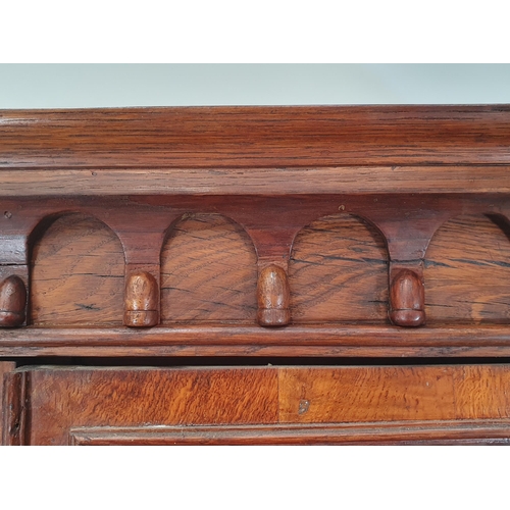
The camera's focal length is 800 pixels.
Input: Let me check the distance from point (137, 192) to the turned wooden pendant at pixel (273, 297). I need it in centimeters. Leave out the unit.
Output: 11.2
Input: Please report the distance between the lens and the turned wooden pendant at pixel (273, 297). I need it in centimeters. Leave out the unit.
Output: 52.3
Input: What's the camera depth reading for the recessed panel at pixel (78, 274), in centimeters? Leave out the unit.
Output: 54.9
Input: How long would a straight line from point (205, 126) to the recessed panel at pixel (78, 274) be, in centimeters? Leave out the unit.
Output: 14.2
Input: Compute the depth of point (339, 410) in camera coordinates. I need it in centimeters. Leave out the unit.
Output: 53.2
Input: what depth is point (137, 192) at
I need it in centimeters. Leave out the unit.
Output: 51.4
